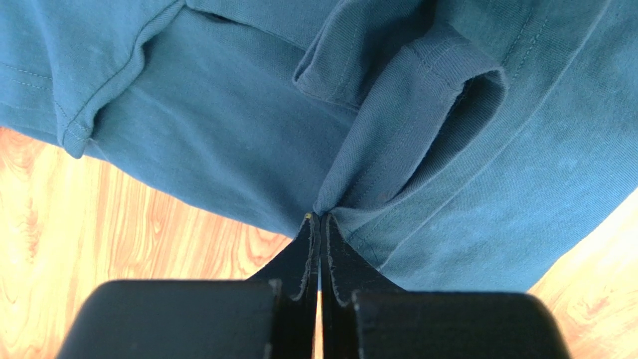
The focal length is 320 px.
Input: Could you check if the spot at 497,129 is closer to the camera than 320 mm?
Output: yep
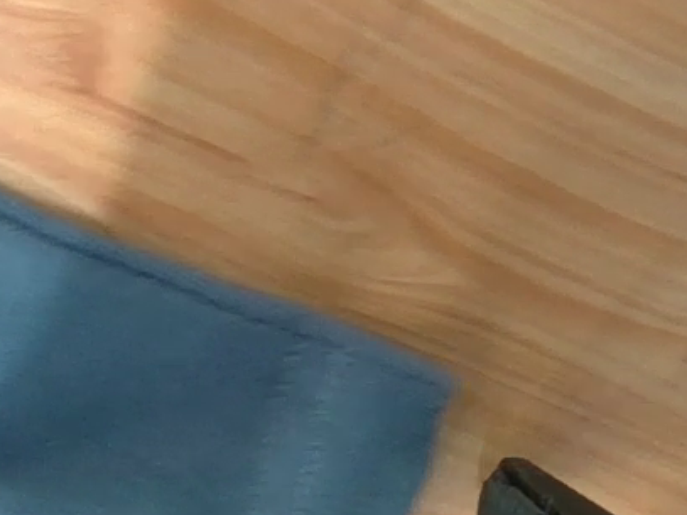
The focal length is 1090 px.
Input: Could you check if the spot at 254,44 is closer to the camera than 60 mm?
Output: nope
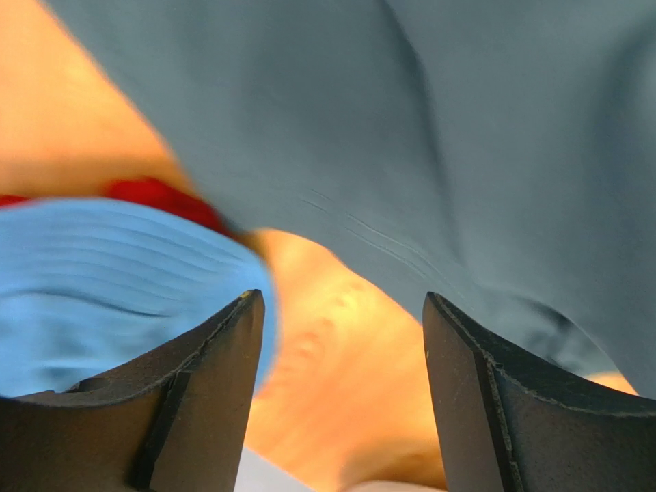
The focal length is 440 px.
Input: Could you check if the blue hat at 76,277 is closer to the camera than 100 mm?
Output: nope
